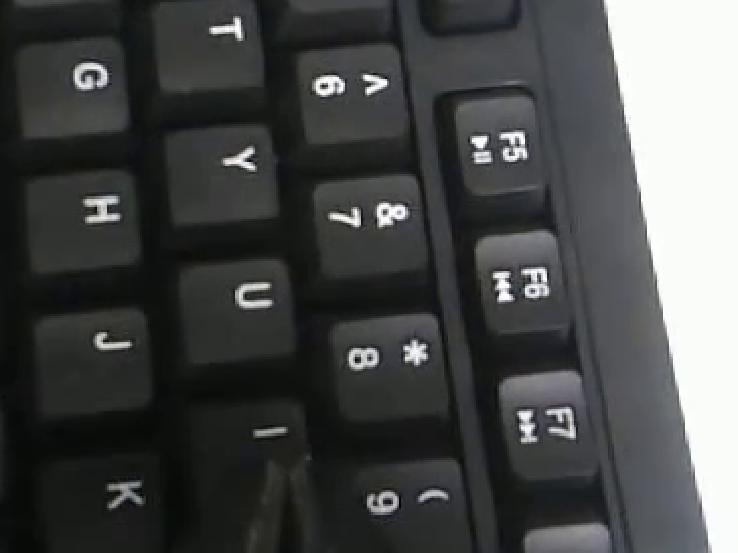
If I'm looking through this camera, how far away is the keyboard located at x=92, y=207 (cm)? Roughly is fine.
13
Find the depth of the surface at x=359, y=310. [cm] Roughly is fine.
13
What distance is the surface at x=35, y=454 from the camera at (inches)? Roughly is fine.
5
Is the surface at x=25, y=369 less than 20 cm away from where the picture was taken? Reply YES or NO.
YES
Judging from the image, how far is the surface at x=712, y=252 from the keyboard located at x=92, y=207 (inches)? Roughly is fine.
4
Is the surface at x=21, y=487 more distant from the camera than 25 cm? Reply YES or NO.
NO
